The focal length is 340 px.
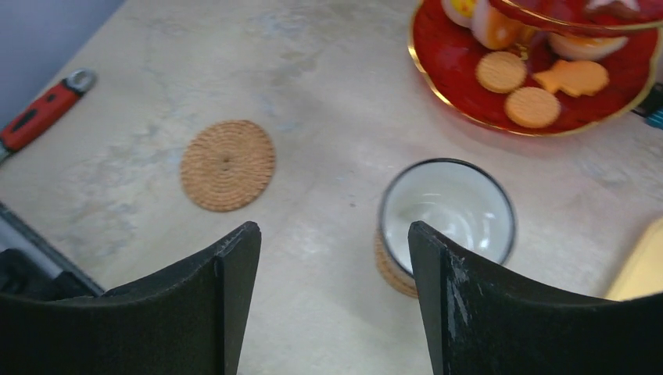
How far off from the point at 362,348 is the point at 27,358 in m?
0.290

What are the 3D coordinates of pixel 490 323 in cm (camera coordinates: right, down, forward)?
(3.5, 3.0, 7.8)

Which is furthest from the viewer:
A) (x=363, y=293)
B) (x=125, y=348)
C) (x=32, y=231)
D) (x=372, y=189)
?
(x=32, y=231)

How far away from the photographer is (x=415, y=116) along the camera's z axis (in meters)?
0.364

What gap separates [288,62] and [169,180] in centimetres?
19.4

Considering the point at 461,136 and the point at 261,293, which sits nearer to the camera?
the point at 261,293

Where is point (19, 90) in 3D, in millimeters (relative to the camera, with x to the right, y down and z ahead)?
(-430, -139, 454)

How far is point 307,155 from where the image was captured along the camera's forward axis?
0.365 m

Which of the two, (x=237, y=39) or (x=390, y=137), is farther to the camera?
(x=237, y=39)

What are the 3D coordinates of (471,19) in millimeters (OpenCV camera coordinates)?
(143, -188, 363)

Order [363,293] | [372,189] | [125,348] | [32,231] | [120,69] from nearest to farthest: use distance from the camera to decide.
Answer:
1. [125,348]
2. [363,293]
3. [372,189]
4. [32,231]
5. [120,69]

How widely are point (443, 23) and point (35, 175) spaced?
1.681ft

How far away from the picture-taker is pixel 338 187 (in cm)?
35.0

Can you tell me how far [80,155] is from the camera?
40.2cm

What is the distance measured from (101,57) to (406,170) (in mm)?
452

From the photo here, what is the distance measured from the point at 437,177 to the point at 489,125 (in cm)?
12.5

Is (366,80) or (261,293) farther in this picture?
(366,80)

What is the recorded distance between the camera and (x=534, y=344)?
0.062m

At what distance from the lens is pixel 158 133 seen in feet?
1.306

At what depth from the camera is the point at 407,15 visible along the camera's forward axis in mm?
407

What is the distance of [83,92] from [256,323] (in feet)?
1.215

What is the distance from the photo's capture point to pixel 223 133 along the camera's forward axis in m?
0.382

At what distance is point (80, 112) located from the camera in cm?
42.3
